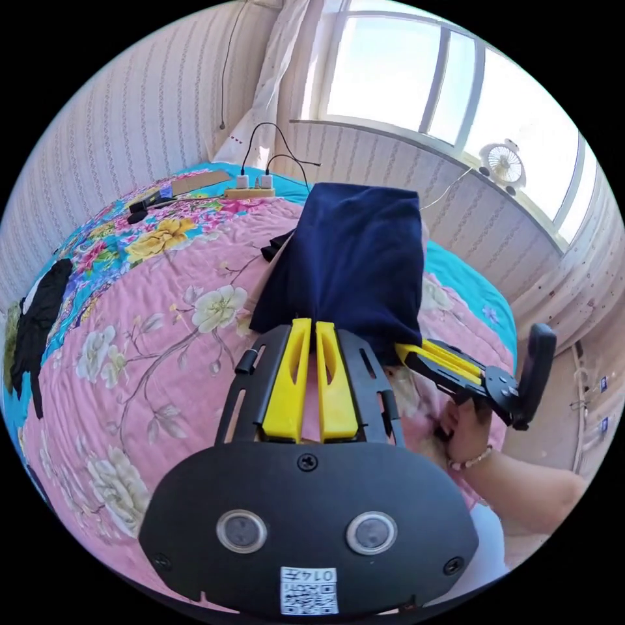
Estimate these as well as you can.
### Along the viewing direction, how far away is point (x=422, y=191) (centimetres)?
roughly 81.6 cm

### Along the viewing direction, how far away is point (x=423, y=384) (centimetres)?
roughly 25.1 cm

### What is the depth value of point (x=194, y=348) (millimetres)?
roughly 235 mm

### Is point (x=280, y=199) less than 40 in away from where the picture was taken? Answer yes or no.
yes

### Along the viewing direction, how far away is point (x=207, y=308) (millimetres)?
roughly 274 mm

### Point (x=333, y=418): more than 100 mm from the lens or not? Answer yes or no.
no

